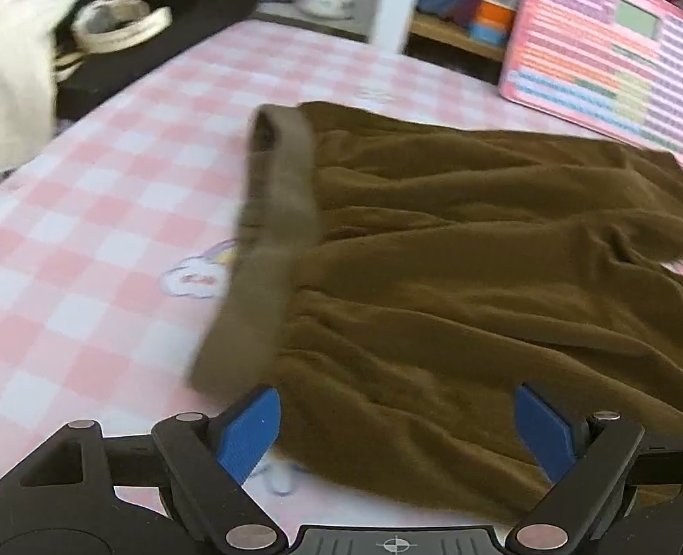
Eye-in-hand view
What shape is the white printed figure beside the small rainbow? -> a cloud
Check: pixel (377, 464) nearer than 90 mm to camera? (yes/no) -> no
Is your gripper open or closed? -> open
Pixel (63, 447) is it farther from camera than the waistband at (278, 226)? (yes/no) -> no
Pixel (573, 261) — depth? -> 298 mm
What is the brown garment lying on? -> a pink and white checkered surface
